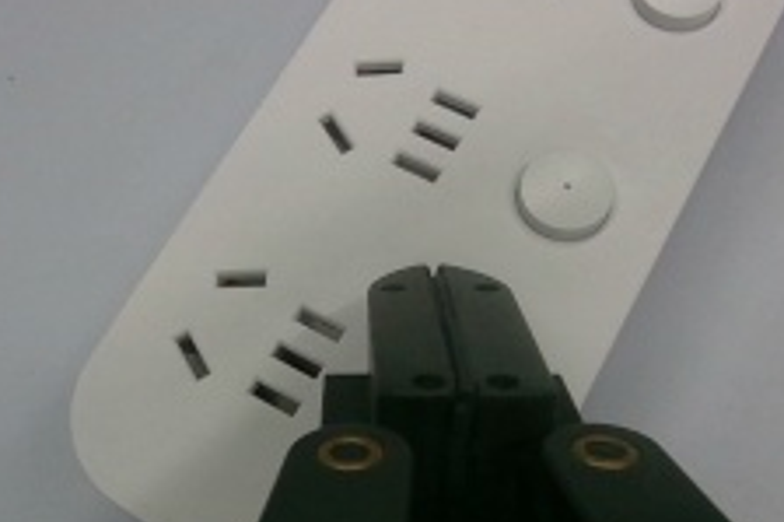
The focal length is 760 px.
width (the round button) = 15 millimetres
depth reading for the round button = 114 millimetres
